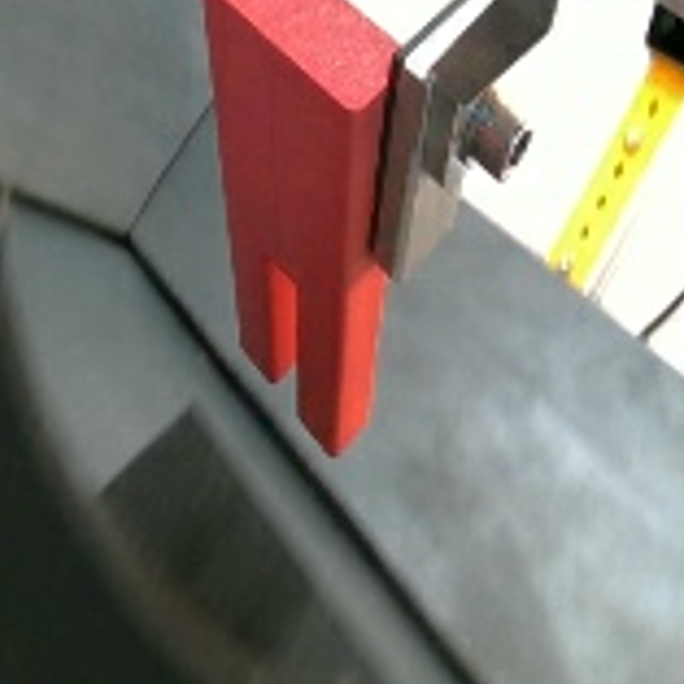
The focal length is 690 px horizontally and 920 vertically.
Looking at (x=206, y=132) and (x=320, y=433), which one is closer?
(x=320, y=433)

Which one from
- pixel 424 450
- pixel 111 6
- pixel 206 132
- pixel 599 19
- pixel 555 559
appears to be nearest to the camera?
pixel 555 559

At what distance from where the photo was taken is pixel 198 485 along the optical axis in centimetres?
22.9

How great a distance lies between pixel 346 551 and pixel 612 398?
6.48 inches

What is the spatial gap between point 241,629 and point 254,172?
0.114m

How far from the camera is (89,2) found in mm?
437

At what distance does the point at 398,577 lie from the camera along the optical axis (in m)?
0.331

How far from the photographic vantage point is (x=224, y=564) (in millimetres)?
215

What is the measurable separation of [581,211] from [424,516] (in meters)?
0.245

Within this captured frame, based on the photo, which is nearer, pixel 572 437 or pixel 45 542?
pixel 45 542

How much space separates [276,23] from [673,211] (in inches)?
23.56

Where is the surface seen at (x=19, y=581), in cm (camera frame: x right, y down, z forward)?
(-6.2, 3.5, 12.8)

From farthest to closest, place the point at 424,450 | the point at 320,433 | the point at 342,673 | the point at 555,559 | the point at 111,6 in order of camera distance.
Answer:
the point at 111,6, the point at 424,450, the point at 555,559, the point at 342,673, the point at 320,433

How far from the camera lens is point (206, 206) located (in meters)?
0.471

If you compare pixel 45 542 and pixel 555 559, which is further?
pixel 555 559

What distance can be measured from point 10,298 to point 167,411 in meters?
0.180

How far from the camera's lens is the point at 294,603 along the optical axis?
20.8 centimetres

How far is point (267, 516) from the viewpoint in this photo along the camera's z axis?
22.3 cm

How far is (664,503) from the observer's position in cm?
35.9

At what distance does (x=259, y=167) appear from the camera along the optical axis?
0.134m

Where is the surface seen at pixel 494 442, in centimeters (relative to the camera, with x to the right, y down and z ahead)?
(8.0, 4.0, 37.4)

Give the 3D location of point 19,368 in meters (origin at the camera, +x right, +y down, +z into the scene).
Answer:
(-0.068, 0.004, 0.139)

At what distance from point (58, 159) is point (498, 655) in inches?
12.72
